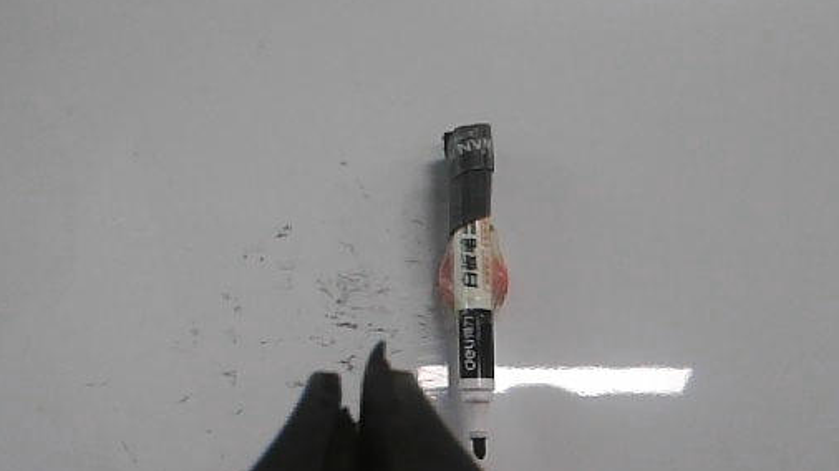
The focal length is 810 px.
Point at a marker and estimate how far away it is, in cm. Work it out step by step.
Location: (473, 277)
Endpoints: (443, 291), (504, 291)
Span in pixels = 504 - 443 = 61 px
Physical span: about 2.5 cm
Depth = focal length * physical span / span in pixels = 810 * 2.5 / 61 = 33.2 cm
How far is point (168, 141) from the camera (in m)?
0.377
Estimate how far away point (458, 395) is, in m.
0.345
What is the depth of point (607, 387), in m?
0.350
